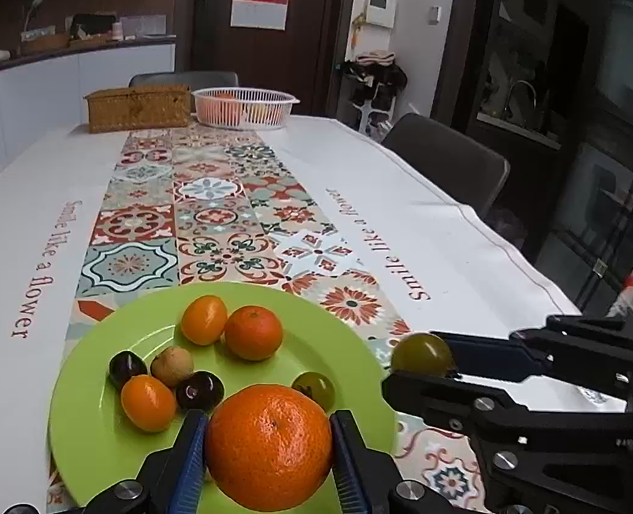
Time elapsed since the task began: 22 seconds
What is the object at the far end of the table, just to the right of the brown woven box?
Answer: A white plastic basket
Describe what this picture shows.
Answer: Two black robotic grippers hold an orange citrus fruit and a small green fruit over a green plate with several other small fruits on a long table.
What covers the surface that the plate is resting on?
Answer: It is covered by a white tablecloth with a colourful patterned tile design down the middle.
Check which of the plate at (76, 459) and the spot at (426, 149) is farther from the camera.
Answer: spot at (426, 149)
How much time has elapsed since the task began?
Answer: 22 seconds
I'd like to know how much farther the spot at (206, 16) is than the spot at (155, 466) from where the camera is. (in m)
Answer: 1.744
